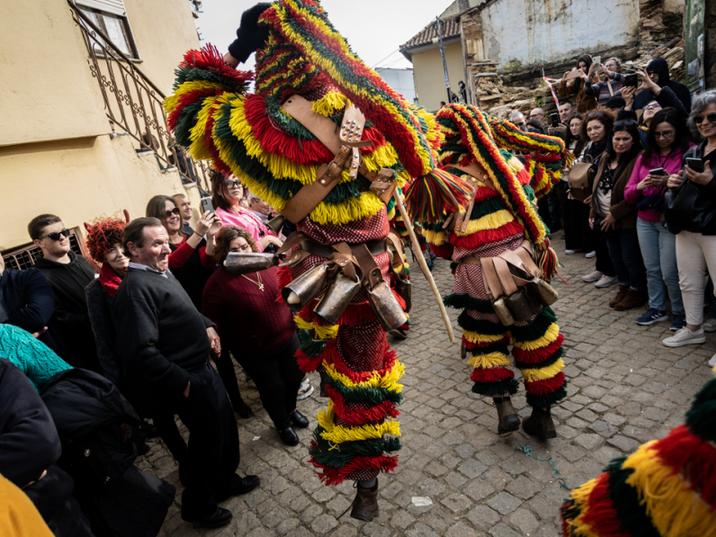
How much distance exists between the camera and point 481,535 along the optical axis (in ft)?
7.80

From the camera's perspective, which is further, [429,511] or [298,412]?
[298,412]

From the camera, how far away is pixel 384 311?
2175 millimetres

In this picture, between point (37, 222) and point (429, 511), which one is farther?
point (37, 222)

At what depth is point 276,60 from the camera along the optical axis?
2.17 metres

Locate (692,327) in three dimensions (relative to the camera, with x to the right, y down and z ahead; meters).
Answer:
(3.06, 0.54, 3.88)

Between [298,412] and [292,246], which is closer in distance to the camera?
[292,246]

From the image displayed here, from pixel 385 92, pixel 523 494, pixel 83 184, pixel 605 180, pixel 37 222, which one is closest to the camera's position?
pixel 385 92

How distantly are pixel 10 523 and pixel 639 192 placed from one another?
5046 millimetres

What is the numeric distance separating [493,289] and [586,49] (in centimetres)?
1580

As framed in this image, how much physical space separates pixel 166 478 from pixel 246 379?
152 centimetres

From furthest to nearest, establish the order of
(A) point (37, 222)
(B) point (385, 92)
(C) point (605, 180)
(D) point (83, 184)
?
(D) point (83, 184) → (C) point (605, 180) → (A) point (37, 222) → (B) point (385, 92)

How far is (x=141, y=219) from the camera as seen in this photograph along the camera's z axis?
2.79 meters

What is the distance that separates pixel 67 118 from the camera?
5908mm

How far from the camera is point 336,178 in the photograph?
7.18ft

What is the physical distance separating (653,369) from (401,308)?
2.74 metres

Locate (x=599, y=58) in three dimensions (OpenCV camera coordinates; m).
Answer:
(8.04, -7.00, 14.27)

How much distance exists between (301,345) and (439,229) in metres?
1.38

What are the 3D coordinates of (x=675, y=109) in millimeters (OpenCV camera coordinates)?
(2857, -1430, 3818)

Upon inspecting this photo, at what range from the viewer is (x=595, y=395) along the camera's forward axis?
11.2 ft

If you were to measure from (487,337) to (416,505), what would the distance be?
3.82ft

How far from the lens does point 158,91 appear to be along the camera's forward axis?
7.94 m

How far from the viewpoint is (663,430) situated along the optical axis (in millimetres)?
2880
